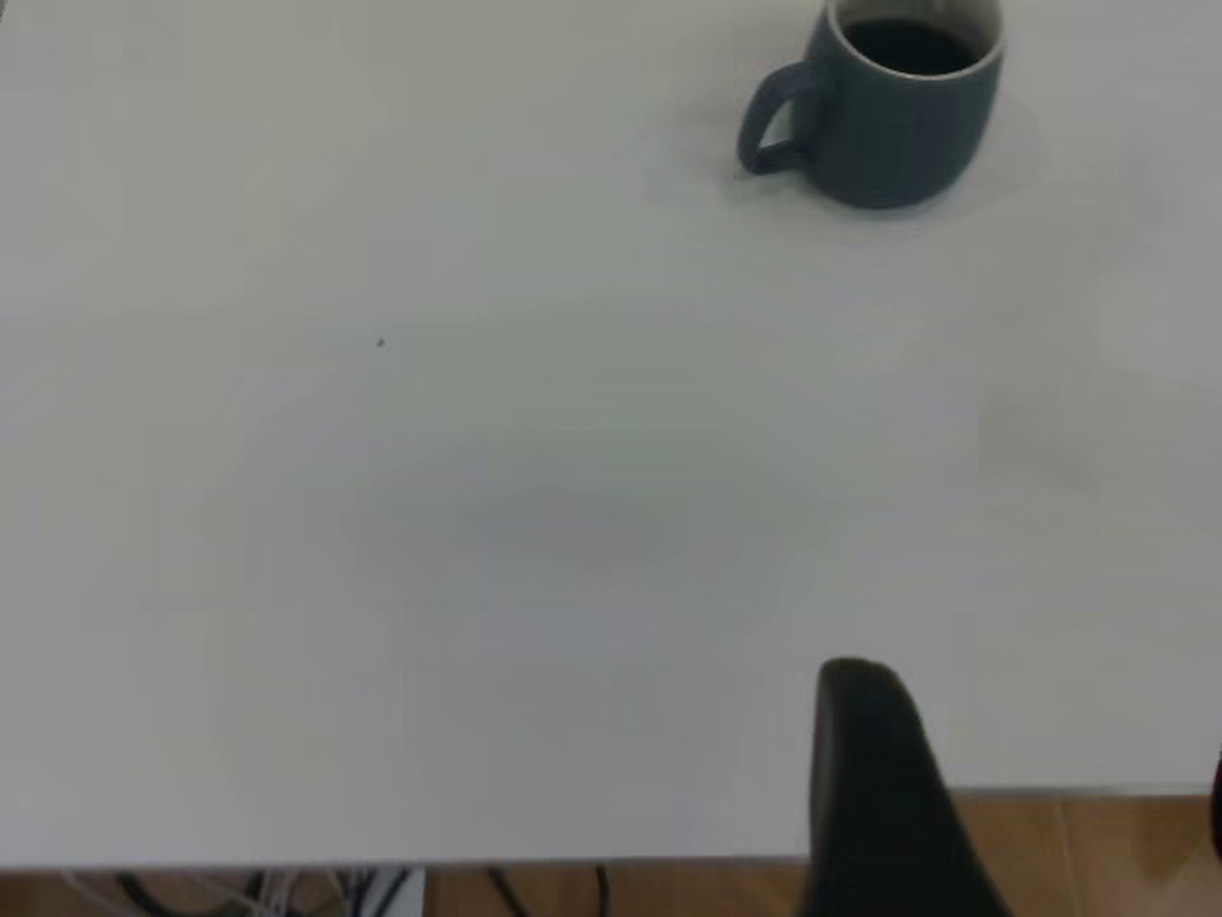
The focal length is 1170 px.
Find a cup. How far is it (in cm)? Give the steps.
Location: (890, 115)
Edges: (749, 105), (993, 105)
Apparent size = 993 − 749 = 244 px
Physical size ≈ 11.4 cm
Depth = focal length × physical size ÷ apparent size = 1170 × 11.4 ÷ 244 = 54.7 cm
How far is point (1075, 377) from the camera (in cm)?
54.8
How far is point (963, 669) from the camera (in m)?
0.490
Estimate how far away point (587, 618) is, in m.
0.497
